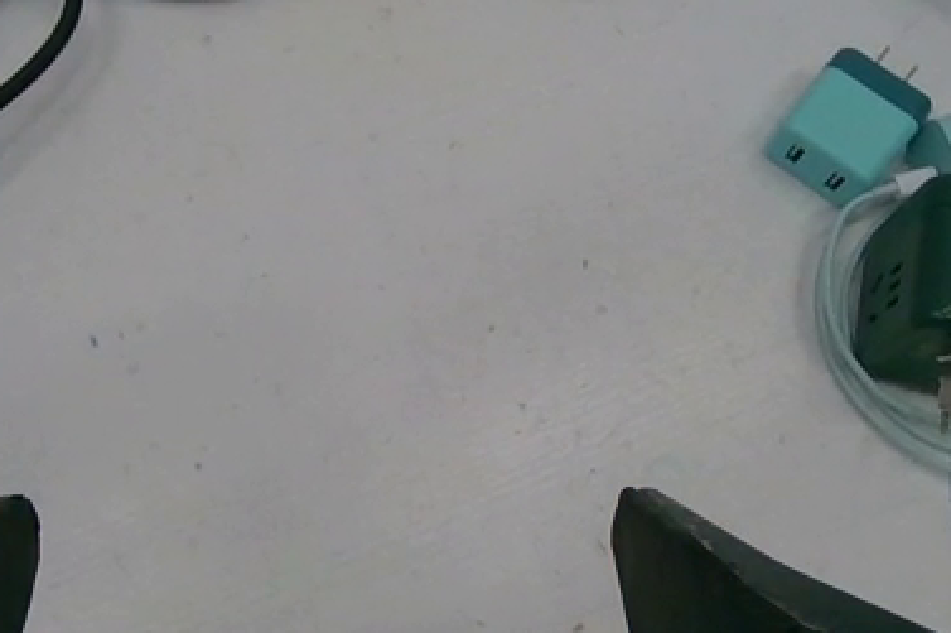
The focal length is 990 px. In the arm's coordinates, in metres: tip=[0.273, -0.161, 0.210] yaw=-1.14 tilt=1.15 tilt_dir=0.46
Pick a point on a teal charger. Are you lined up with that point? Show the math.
Teal charger: pixel (856, 122)
Where the gripper would land if lowered straight down: (383, 591)
Error right in the picture ≈ 0.175 m
Error up in the picture ≈ 0.166 m
Picture right, in the arm's axes = (cos(yaw), sin(yaw)) = (cos(-1.14), sin(-1.14)) = (0.418, -0.909)
Picture up, in the arm's axes = (-sin(yaw), cos(yaw)) = (0.909, 0.418)
Move = error right × picture right + error up × picture up = 0.175 × (0.418, -0.909) + 0.166 × (0.909, 0.418) = (0.224, -0.090) m
New position = tip + move = (0.273, -0.161) + (0.224, -0.090) = (0.497, -0.251) m
Distance to move = √(0.224² + (-0.090)²) = 0.241 m
Lined up (within 0.02 m)? 0.241 ≥ 0.02, so no
